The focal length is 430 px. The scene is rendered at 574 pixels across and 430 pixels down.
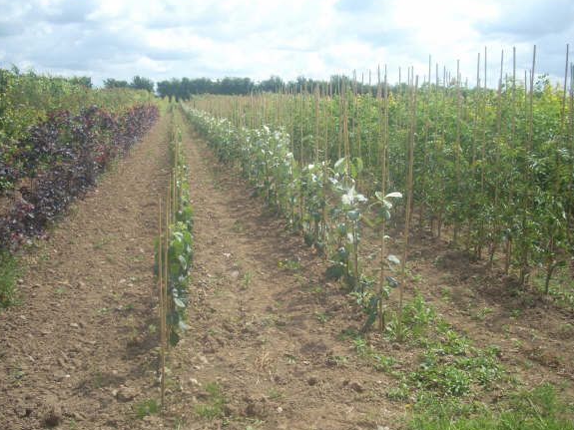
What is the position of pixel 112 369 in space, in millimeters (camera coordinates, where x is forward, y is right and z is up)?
(3569, -1434, -1270)

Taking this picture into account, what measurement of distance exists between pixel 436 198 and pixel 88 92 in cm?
1781

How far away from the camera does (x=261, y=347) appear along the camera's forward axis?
12.8ft

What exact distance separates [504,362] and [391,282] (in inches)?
43.9

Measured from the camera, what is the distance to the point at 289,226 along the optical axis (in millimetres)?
7383

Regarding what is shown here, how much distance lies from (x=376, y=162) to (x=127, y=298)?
17.2 feet

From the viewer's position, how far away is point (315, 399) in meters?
3.20

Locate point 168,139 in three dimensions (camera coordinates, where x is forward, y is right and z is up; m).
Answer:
(22.29, -6.11, 3.90)

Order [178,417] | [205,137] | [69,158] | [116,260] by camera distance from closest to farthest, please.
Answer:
[178,417] → [116,260] → [69,158] → [205,137]

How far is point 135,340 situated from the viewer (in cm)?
391

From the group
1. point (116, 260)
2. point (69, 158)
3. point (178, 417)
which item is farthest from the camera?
point (69, 158)

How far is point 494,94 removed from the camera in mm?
8515

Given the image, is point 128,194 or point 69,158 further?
point 128,194

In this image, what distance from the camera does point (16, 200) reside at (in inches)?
245

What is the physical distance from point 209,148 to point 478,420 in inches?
682

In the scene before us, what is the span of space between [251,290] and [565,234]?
138 inches

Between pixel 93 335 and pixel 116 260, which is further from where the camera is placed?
pixel 116 260

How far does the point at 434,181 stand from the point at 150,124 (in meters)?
23.8

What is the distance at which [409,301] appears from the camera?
4.71 meters

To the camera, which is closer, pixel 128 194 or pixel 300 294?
pixel 300 294

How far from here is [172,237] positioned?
3983mm

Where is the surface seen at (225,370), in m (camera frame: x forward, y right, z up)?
(3.56, -0.51, -1.28)

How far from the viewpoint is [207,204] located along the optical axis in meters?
9.30
